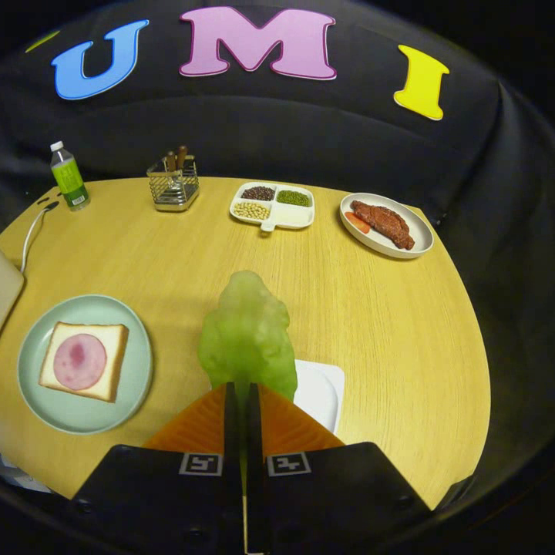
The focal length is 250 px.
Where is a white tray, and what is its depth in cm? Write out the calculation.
Pixel: (291, 216)
Edge pixels: (231, 202), (315, 212)
Apparent size = sqrt((315 - 231)**2 + (212 - 202)**2) = 85 px
Actual size ~ 16.7 cm
Distance = focal length * actual size / apparent size = 250 * 16.7 / 85 = 49.1 cm
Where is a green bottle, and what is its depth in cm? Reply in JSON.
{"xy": [62, 160], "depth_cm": 40.1}
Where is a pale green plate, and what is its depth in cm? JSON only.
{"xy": [79, 415], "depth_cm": 20.6}
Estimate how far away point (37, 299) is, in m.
0.328
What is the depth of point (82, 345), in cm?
25.2
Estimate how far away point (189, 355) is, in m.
0.285
